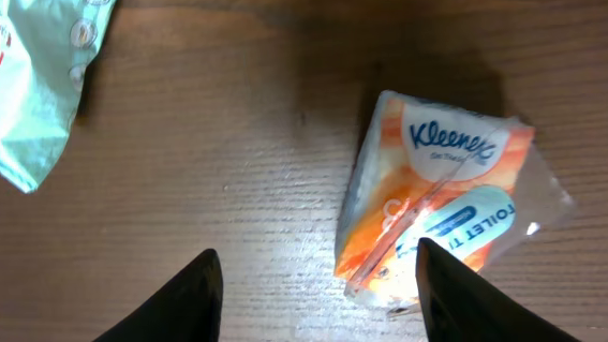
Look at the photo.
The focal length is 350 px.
Is moving up or moving down in the wrist cam view what aims the gripper at the wipes packet @ (23, 53)?
Answer:
Up
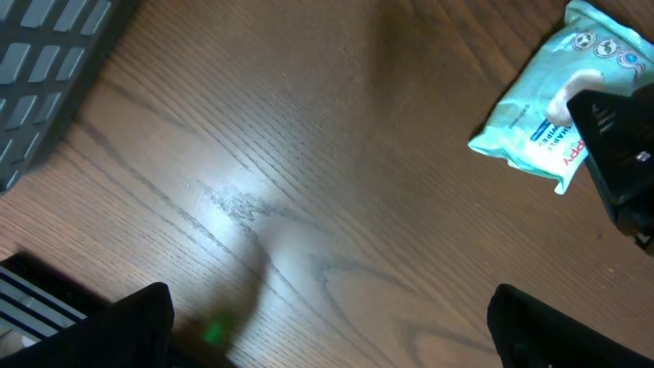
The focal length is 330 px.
Is moving up or moving down in the wrist cam view what aims the gripper at the packet @ (548, 107)?
Answer:
Up
